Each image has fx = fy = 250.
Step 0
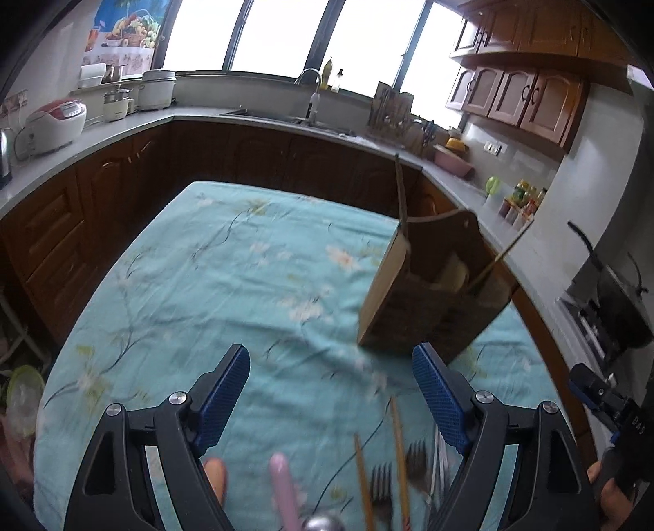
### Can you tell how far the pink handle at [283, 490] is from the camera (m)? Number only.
0.152

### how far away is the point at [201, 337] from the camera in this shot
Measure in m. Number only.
0.242

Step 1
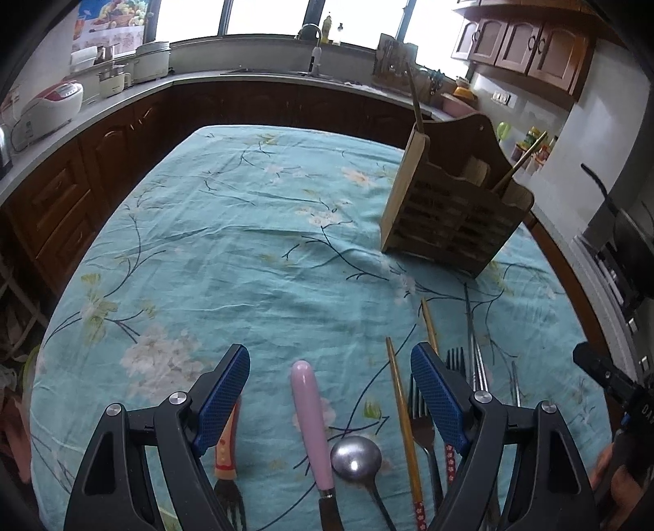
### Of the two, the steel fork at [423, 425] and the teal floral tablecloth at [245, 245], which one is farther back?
teal floral tablecloth

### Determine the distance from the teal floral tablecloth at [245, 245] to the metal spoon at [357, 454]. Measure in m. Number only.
0.214

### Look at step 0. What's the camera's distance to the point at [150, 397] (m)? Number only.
0.174

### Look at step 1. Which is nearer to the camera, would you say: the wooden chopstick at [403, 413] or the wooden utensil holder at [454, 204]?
wooden chopstick

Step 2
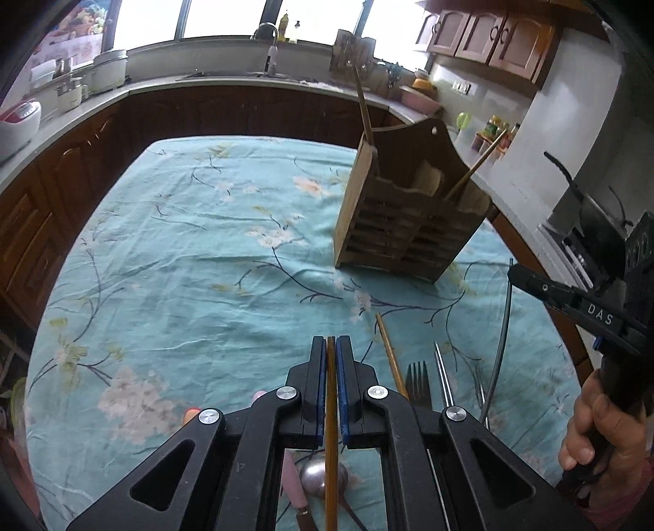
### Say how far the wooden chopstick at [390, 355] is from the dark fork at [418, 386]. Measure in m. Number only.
0.042

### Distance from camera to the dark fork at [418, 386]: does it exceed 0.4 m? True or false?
false

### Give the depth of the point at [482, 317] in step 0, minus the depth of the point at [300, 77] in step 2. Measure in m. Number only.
-1.001

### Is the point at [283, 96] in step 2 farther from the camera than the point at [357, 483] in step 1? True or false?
true

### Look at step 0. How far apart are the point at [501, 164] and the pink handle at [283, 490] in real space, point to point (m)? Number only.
1.854

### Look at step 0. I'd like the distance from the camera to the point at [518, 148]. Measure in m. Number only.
1.080

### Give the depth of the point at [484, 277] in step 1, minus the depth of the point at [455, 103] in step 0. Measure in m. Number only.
-1.016

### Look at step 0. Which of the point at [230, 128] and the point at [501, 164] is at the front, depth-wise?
point at [230, 128]

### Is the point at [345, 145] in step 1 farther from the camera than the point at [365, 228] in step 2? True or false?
true

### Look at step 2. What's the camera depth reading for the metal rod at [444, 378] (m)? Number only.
0.230

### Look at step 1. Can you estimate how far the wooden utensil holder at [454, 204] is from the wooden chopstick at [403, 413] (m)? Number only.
0.203

